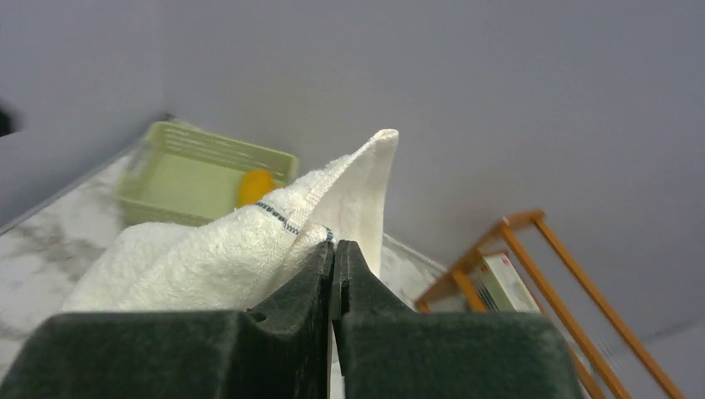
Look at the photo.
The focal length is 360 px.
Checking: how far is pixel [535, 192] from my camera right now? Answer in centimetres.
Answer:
I'd say 64.8 centimetres.
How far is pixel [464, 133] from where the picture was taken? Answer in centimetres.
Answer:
Pixel [464, 133] sits about 62.9 centimetres away.
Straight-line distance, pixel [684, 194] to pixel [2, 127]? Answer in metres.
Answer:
Roughly 0.818 metres.
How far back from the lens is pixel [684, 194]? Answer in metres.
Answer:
Maybe 0.562 metres.
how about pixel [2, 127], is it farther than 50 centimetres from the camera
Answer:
No.
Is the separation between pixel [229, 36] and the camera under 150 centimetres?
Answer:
Yes.
